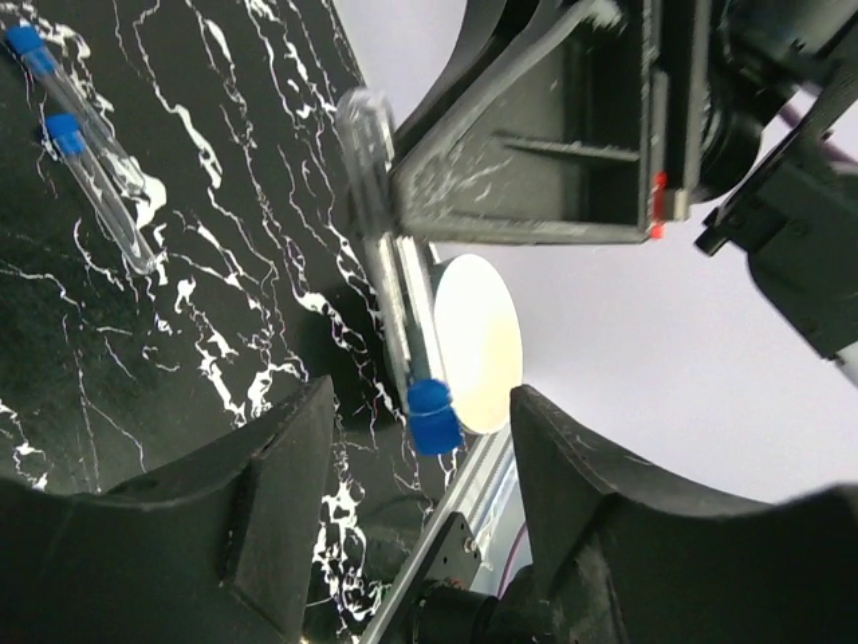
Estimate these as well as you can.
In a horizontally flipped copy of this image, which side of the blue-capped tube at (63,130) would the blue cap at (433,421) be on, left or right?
Left.
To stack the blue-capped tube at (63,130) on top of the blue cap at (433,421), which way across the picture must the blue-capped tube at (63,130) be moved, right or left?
Right.
